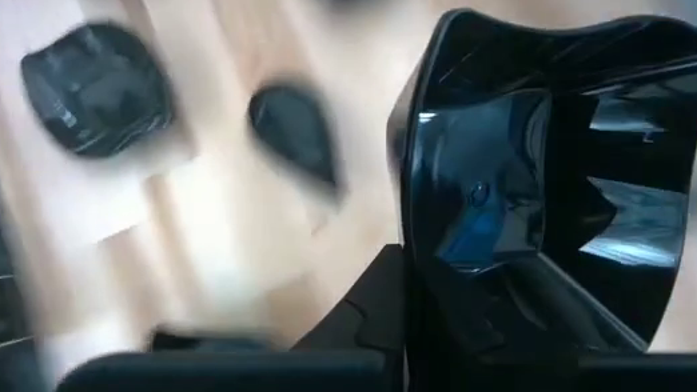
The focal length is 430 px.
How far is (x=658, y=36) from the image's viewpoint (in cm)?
11.6

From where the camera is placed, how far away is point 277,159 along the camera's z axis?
0.939ft

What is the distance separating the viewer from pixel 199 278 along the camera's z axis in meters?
0.285

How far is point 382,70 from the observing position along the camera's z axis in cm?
28.9

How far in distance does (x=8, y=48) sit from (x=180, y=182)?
165 millimetres

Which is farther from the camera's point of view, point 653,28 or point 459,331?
point 653,28

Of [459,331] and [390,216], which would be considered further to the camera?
[390,216]

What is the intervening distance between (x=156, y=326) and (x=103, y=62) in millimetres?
177

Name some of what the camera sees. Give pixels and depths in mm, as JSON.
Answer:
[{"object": "square plate", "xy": [552, 162], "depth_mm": 141}]

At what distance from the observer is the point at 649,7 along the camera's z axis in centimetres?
27.6

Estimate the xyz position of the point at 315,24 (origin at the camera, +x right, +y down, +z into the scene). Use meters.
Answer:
(-0.022, -0.118, 0.297)

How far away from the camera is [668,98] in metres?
0.127

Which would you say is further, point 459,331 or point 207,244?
point 207,244

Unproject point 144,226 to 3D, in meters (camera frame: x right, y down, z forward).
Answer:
(-0.134, 0.020, 0.292)

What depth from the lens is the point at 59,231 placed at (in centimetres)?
29.7

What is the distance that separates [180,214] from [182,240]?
18 millimetres

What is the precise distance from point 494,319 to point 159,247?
0.266m

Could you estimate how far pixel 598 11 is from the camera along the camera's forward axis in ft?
0.917
